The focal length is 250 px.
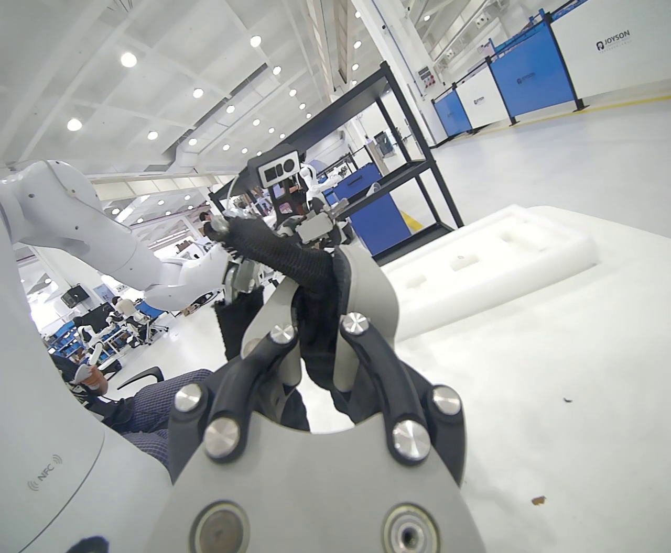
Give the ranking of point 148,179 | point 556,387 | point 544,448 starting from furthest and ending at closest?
point 148,179 > point 556,387 > point 544,448

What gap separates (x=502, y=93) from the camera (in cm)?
344.4

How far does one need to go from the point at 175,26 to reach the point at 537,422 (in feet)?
16.742

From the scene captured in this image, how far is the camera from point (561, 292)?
1.001 feet

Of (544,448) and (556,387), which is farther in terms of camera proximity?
(556,387)

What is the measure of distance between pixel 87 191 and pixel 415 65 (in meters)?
5.357

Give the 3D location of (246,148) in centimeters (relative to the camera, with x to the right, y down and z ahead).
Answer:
(-189.4, -295.3, 613.8)

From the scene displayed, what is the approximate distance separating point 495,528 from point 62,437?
17.29 inches

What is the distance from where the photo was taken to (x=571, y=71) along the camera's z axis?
239.8cm

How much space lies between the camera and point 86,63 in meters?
2.854

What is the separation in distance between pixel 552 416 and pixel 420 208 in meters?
2.891

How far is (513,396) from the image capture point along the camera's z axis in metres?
0.242

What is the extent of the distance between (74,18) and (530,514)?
441.4 centimetres

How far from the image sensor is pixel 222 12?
341.6 cm

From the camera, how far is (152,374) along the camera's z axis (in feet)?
3.606

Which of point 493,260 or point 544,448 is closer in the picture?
point 544,448

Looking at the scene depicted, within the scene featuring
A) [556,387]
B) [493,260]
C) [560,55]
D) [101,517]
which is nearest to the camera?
[556,387]

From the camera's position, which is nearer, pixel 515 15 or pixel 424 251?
pixel 424 251

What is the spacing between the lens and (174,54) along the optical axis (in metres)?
3.662

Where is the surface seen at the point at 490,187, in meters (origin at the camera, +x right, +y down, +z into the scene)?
(1.617, -0.779, 2.317)

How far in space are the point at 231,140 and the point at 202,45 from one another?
230.9 cm

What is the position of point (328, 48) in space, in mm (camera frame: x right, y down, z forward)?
(139, -4709, 5125)

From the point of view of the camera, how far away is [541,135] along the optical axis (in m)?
2.759
